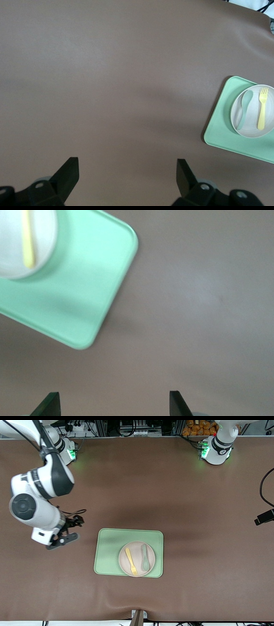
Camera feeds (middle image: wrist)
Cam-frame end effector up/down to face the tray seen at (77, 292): up
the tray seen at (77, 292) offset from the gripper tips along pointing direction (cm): 22.4
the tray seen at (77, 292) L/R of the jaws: left
